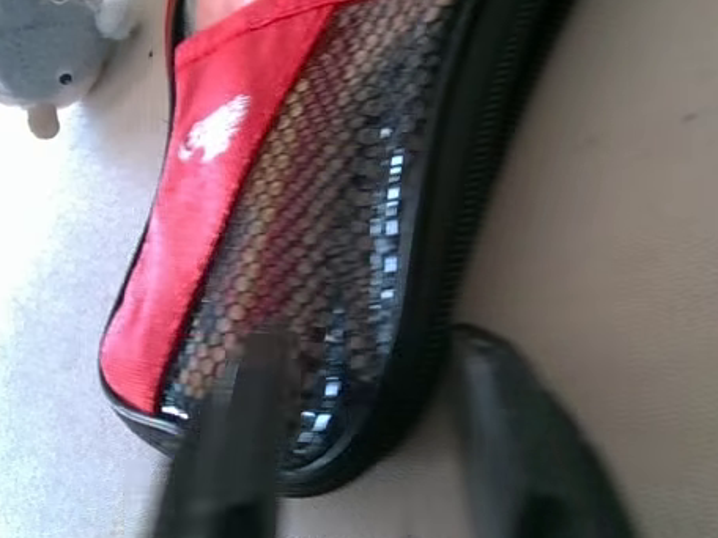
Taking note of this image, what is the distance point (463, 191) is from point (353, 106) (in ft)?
0.124

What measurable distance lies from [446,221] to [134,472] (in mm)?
150

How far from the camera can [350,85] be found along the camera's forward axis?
15.8 centimetres

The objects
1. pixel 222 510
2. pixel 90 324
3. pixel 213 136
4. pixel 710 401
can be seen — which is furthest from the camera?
pixel 90 324

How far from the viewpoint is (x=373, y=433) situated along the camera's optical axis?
5.06 inches

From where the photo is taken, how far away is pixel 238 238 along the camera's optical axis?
162mm

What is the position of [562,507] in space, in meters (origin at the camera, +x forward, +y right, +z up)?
(0.088, 0.029, -0.034)

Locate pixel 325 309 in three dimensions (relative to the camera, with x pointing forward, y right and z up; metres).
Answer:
(0.141, -0.008, -0.009)

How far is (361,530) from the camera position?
14.5 centimetres

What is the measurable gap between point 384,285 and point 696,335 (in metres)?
0.061

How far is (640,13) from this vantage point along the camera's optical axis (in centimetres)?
14.7

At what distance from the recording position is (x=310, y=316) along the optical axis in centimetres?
14.1

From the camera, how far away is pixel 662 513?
11.4 centimetres

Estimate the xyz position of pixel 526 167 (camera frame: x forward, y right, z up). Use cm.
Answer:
(14.8, 3.9, 2.3)

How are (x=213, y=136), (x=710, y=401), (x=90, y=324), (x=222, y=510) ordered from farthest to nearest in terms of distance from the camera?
(x=90, y=324) → (x=213, y=136) → (x=710, y=401) → (x=222, y=510)

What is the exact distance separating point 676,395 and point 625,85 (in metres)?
0.069

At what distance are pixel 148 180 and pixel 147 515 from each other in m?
0.138

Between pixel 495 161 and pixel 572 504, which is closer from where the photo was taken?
pixel 572 504

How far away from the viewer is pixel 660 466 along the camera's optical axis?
0.117m

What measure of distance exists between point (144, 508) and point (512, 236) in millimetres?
153

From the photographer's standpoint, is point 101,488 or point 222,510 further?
point 101,488

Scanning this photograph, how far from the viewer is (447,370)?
5.39 inches

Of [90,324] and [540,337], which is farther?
[90,324]
